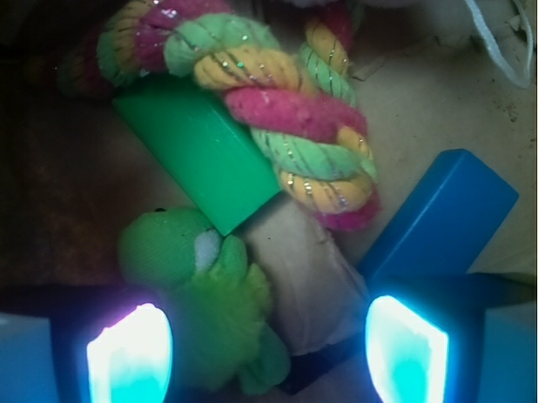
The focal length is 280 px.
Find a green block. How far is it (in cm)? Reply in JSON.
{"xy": [208, 151], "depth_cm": 9.2}
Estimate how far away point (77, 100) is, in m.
0.111
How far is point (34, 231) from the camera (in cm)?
10.0
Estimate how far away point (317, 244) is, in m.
0.096
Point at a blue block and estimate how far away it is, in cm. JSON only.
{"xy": [460, 201], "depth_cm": 9.5}
